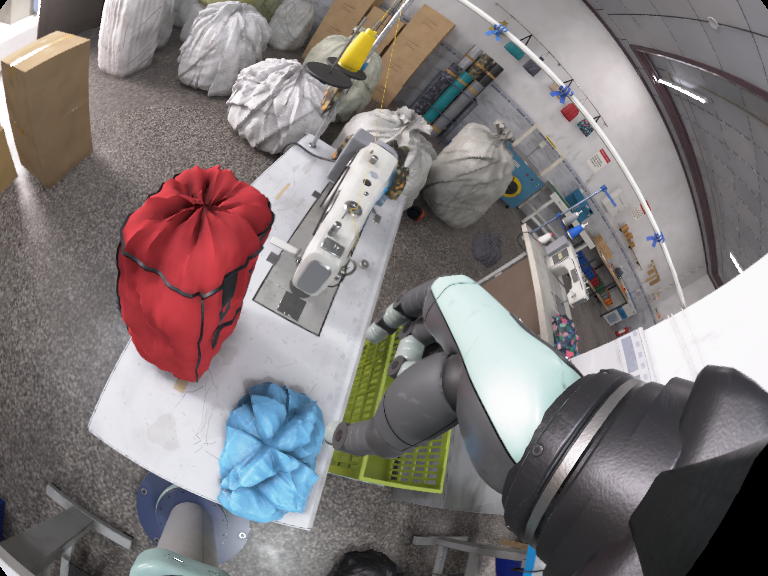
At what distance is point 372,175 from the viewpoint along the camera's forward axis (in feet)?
2.12

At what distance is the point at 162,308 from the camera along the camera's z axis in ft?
0.74

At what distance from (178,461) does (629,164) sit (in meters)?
5.91

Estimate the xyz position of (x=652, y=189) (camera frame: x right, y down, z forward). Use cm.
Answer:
(492.6, -180.7, 337.0)

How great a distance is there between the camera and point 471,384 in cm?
8.1

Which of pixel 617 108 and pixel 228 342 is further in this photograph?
pixel 617 108

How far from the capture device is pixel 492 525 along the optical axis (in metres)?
1.41

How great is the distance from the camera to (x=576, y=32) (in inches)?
83.61

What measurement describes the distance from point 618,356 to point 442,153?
225.3cm

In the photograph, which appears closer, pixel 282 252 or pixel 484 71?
pixel 282 252

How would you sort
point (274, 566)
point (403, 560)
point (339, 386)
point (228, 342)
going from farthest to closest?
1. point (403, 560)
2. point (274, 566)
3. point (339, 386)
4. point (228, 342)

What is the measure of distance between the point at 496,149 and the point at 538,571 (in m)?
2.74

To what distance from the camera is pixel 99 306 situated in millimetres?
830

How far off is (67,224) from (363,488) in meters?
2.07

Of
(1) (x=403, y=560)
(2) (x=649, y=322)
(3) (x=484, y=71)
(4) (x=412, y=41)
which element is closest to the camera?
(1) (x=403, y=560)

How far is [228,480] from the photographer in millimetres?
362

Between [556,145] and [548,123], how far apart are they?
401mm

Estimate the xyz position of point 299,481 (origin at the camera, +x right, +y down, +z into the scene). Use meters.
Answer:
(-0.150, 0.343, 0.411)

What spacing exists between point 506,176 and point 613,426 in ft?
8.66

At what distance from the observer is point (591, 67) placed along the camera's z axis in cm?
242.8

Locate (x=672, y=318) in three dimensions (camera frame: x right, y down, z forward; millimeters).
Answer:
(903, 95, 565)

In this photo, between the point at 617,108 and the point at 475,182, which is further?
the point at 617,108

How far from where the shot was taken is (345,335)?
65.8 cm
